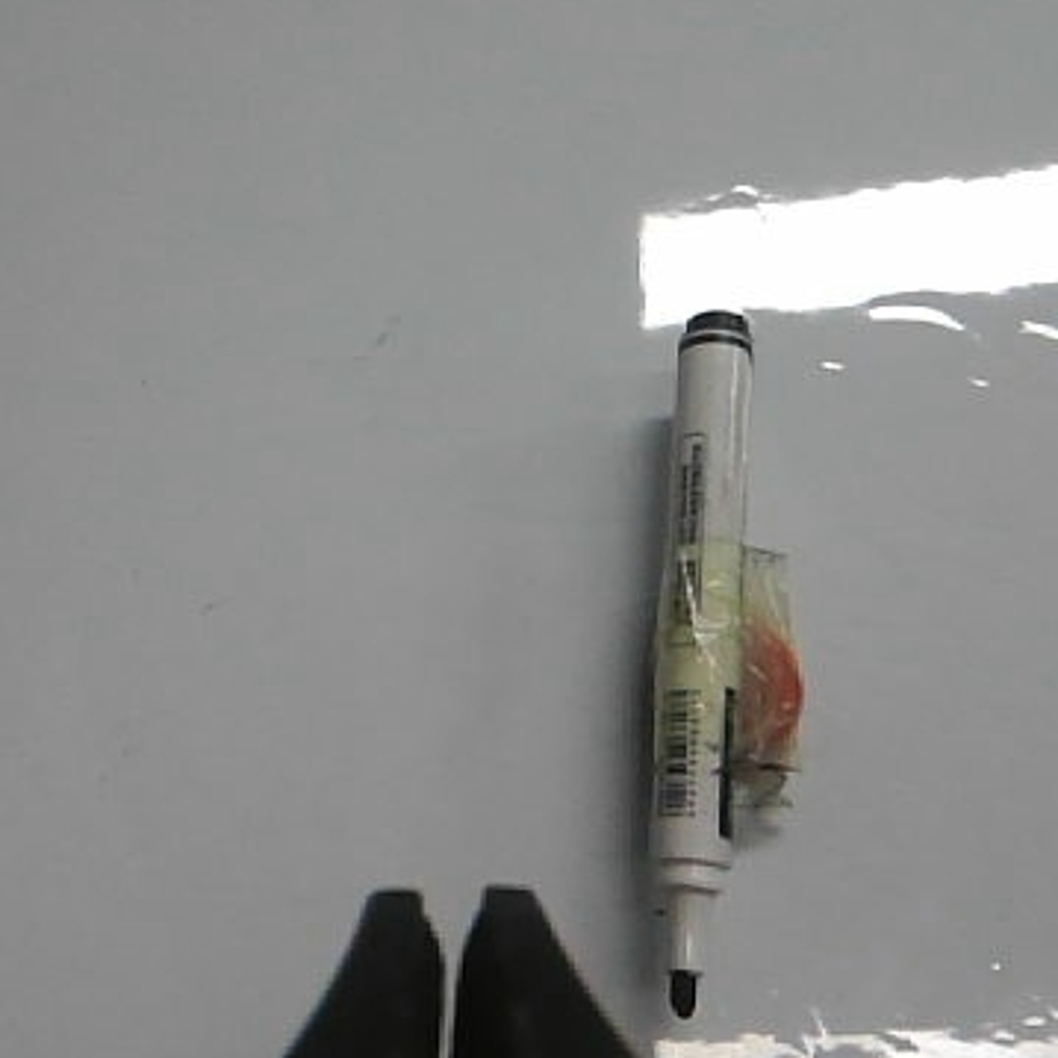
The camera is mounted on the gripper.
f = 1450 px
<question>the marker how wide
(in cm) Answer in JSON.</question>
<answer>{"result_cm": 1.5}</answer>
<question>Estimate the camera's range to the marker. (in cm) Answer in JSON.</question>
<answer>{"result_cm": 26.9}</answer>
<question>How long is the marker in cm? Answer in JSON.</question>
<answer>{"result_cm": 13.3}</answer>
